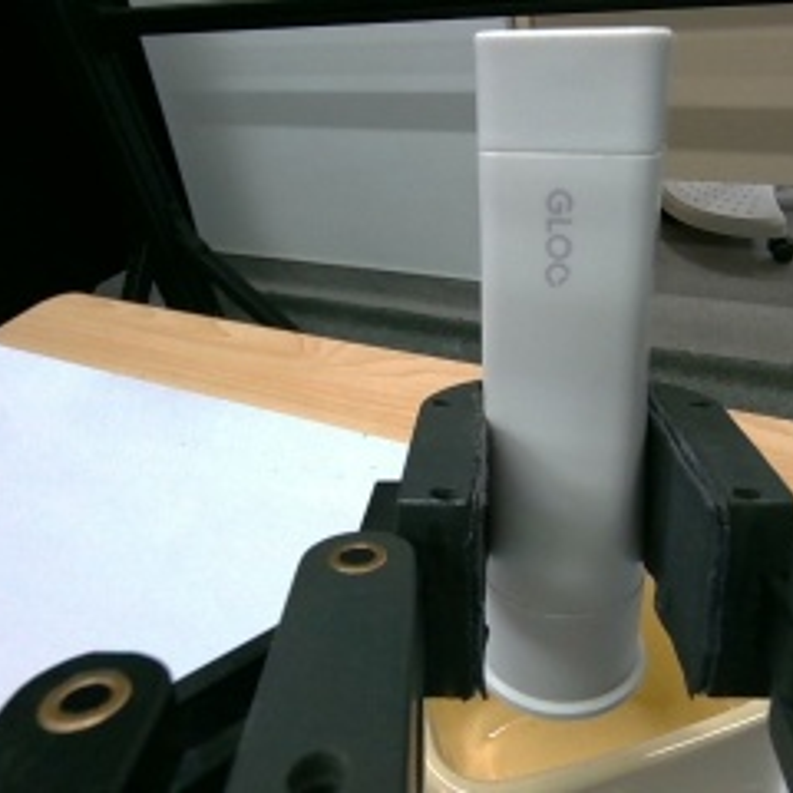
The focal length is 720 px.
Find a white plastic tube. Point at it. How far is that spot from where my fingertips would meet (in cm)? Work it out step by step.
Where the fingertips would meet: at (561, 437), depth ≈ 11.2 cm
White plastic tube: at (569, 84), depth ≈ 7.4 cm
Ahead = object depth − fingertip depth = 7.4 − 11.2 = -3.8 cm
Right of the fingertips ≈ -0.2 cm
Down from the fingertips ≈ -3.9 cm
Straight-line distance = √(ahead² + right² + down²) = √((-3.8)² + (-0.2)² + (-3.9)²) = 5.4 cm
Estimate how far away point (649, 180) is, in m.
0.078
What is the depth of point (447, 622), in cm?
7.4
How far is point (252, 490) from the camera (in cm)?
36.1
